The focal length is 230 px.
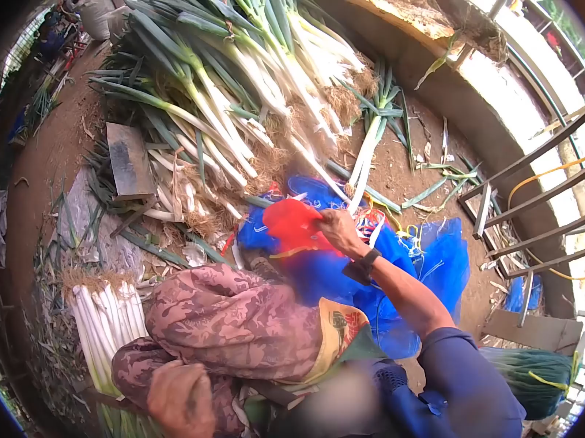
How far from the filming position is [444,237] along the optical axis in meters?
0.737

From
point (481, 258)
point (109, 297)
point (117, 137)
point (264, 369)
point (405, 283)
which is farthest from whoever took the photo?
point (481, 258)

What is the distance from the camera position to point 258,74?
0.534 meters

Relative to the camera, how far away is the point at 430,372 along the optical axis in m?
0.212

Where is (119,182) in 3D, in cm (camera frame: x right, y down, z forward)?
(-53.0, -11.6, 53.1)

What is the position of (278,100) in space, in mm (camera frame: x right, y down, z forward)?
(-40, -334, 570)

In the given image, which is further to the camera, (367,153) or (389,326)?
(367,153)

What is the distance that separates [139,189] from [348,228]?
64.5 cm

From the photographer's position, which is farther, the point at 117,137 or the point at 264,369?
the point at 117,137

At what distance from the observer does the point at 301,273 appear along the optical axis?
0.671m

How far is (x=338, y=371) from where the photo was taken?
0.331 m

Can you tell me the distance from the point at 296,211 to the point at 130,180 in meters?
0.537

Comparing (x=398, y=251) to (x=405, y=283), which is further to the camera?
(x=398, y=251)

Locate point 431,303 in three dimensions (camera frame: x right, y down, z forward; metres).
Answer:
(0.251, 0.152, 0.328)

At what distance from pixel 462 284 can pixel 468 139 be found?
26.13 inches

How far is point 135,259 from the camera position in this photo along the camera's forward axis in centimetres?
75.7

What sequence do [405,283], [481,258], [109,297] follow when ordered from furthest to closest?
[481,258] → [109,297] → [405,283]

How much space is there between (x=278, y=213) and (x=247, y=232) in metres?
0.163

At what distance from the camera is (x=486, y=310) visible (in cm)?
72.5

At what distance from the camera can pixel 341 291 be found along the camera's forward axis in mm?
661

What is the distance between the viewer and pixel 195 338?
0.262 m

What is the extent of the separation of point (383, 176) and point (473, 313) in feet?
2.556

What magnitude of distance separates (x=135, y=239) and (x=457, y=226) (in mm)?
1331
